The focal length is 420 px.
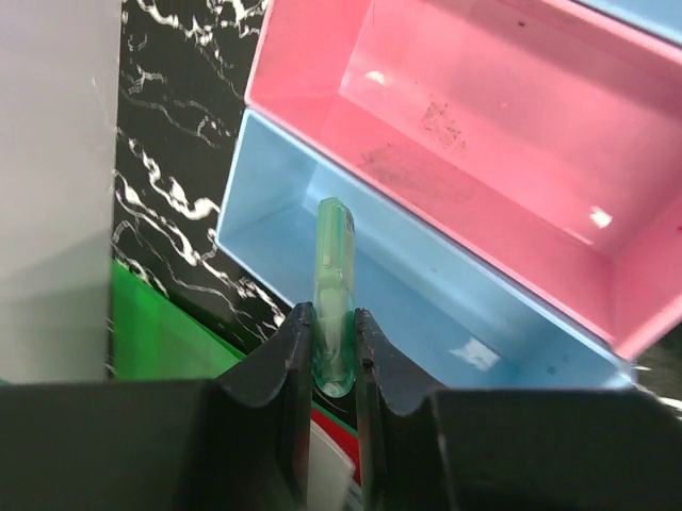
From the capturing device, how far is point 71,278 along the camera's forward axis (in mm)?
377

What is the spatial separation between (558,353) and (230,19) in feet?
0.84

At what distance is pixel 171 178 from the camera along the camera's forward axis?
1.053ft

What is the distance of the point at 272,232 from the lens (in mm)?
229

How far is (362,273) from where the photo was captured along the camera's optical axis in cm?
23.6

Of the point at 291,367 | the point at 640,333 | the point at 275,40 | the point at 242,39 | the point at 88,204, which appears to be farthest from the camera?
the point at 88,204

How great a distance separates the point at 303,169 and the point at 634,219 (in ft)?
0.53

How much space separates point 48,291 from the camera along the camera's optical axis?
0.36 m

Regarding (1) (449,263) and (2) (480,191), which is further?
(1) (449,263)

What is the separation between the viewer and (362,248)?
0.25 metres

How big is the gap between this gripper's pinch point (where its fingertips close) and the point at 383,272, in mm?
94

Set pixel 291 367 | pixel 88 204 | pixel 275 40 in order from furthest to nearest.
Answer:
1. pixel 88 204
2. pixel 275 40
3. pixel 291 367

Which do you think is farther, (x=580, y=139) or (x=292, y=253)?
(x=292, y=253)

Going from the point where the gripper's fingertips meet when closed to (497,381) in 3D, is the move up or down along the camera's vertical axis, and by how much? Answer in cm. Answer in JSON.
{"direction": "down", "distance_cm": 4.5}

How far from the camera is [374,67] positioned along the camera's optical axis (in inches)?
8.16

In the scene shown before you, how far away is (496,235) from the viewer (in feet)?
0.52

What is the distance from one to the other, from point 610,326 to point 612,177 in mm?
71

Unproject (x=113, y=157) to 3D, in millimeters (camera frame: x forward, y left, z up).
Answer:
(349, 194, 87)

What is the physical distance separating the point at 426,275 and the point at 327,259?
0.10m

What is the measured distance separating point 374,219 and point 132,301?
0.28 m

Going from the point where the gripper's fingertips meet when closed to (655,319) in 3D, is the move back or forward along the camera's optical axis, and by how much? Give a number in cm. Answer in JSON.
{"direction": "back", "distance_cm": 3.1}

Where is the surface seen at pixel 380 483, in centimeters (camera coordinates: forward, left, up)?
(7.7, -0.7, -4.2)

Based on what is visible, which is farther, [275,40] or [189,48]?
[189,48]

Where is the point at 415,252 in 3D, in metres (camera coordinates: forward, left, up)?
(0.229, -0.040, 0.004)

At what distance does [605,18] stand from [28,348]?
468mm

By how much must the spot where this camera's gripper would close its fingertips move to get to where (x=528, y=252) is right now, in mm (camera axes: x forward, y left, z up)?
(7, -72, 22)

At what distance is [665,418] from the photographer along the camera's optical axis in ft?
0.11
